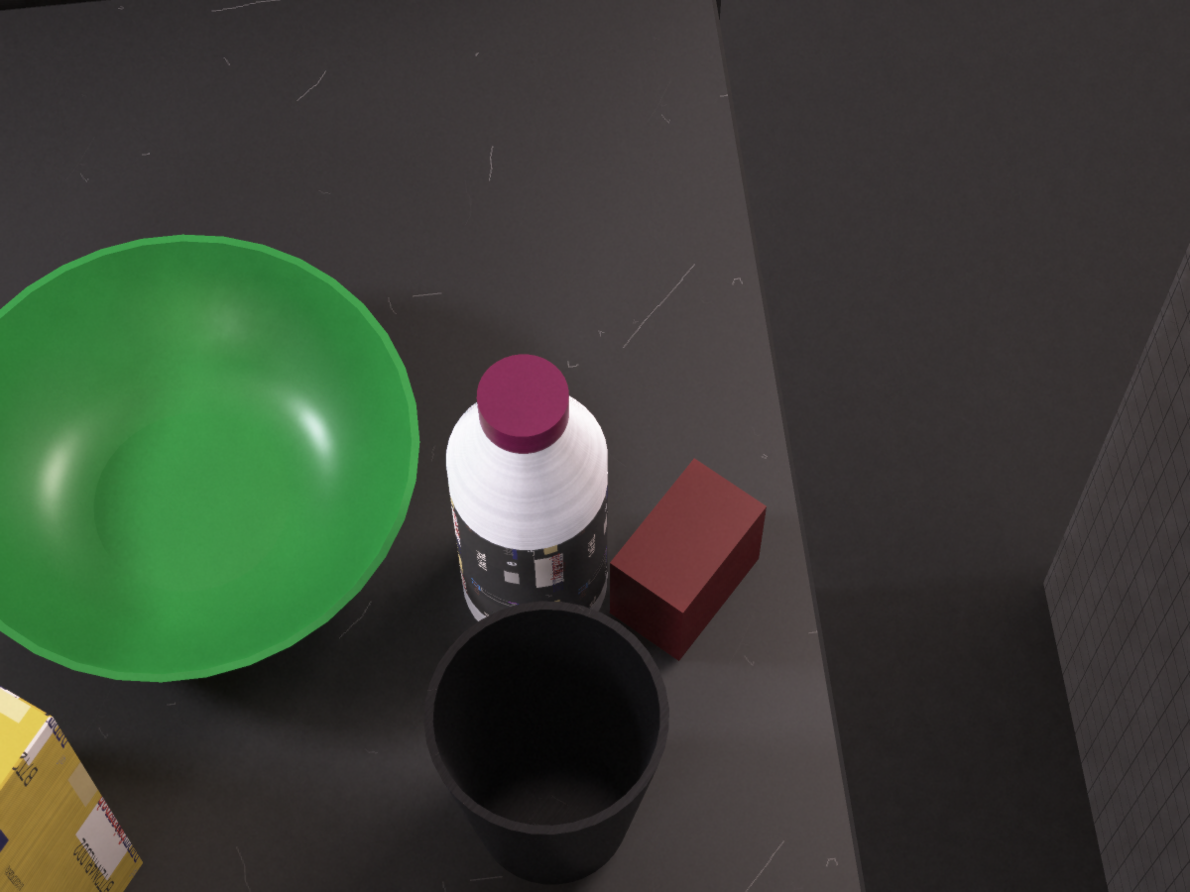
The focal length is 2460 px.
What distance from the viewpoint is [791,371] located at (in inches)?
76.30

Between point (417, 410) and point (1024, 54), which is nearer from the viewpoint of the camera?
point (417, 410)

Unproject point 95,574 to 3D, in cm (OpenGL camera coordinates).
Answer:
(-19.0, -4.9, -93.7)

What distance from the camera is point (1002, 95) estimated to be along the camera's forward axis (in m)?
2.047

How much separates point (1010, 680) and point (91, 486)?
102.1 centimetres

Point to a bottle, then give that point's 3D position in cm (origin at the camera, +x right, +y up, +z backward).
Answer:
(529, 492), at (-2.2, -1.5, -81.9)

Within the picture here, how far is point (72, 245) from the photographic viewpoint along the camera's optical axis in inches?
39.57

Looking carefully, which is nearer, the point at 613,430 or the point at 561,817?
the point at 561,817

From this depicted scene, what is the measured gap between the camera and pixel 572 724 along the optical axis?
0.896m

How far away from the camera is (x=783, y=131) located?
2033 mm

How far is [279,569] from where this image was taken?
93.8cm

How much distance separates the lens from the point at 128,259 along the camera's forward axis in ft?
3.112

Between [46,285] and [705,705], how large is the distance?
297 mm

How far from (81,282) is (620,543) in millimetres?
230

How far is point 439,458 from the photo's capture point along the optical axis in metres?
0.964

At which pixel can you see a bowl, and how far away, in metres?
(193, 457), 0.960 metres

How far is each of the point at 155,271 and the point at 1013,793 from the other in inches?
39.91

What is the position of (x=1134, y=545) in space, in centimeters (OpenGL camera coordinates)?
(34.8, -6.4, -158.5)

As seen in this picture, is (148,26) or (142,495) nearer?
(142,495)
